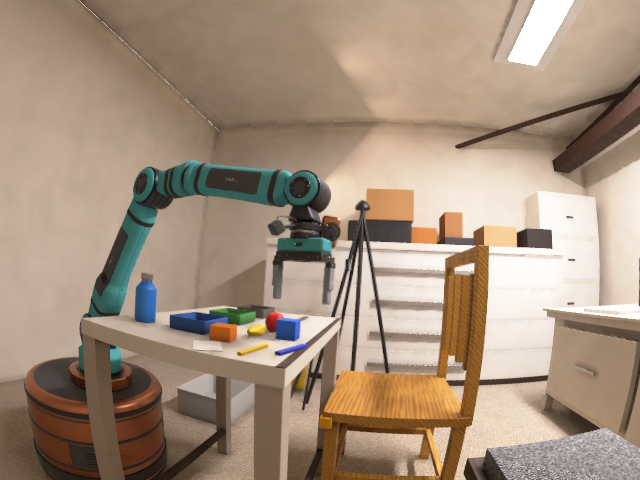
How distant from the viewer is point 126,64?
214.3 centimetres

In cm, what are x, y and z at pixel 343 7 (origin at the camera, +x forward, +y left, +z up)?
(183.2, -17.2, 170.6)

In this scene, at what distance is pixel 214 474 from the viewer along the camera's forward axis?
1037mm

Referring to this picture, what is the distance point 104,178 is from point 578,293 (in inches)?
187.46

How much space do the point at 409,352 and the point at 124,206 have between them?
286.7 centimetres

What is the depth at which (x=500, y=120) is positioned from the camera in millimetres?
3065

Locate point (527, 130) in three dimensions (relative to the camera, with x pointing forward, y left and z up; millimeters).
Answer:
(3133, -2609, 1377)

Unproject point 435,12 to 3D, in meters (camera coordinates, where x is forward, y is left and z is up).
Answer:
(1.746, -0.849, 1.673)

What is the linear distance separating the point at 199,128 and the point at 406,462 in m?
3.917

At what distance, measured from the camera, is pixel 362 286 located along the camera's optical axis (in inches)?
105.99

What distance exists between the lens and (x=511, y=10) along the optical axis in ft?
4.966

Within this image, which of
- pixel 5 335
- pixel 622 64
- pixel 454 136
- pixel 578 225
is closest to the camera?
pixel 5 335

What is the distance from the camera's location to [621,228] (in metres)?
2.231

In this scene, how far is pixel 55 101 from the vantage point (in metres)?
1.514

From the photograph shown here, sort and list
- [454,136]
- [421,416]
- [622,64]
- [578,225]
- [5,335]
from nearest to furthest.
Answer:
[421,416], [5,335], [622,64], [578,225], [454,136]

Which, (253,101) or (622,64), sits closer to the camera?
(622,64)

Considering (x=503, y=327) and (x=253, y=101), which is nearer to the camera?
(x=503, y=327)

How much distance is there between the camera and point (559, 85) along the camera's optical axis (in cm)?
214.9

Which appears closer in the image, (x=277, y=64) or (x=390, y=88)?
(x=277, y=64)

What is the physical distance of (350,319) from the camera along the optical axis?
2.670 metres

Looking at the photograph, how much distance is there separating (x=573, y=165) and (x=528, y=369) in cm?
241.6

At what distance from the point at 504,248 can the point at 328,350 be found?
2.107m

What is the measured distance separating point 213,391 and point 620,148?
4590 millimetres
